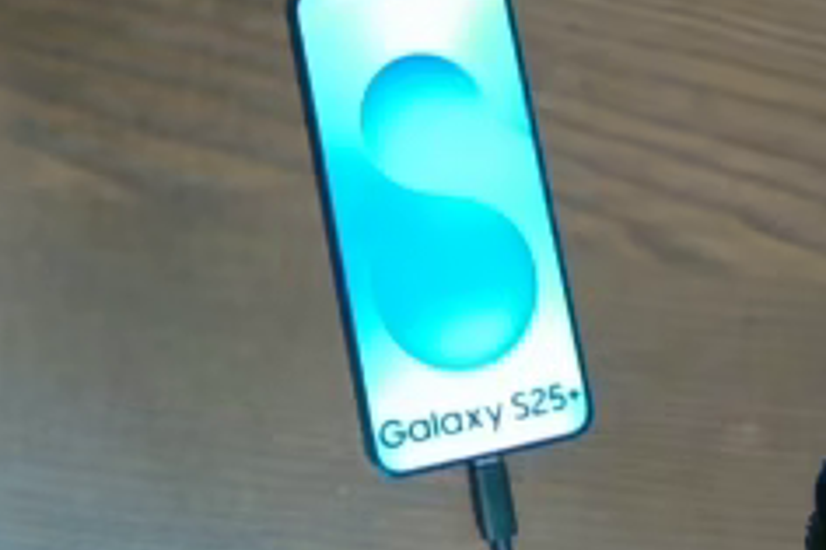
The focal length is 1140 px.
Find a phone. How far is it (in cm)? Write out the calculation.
Location: (470, 383)
Edge pixels: (326, 230), (546, 190)
Span in the image = √((546 - 326)² + (230 - 190)²) = 224 px
Physical span ≈ 7.4 cm
Depth = focal length · physical span / span in the image = 1140 · 7.4 / 224 = 37.7 cm
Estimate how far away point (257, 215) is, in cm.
36.0
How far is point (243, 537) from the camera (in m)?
0.343
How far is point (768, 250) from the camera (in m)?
0.398
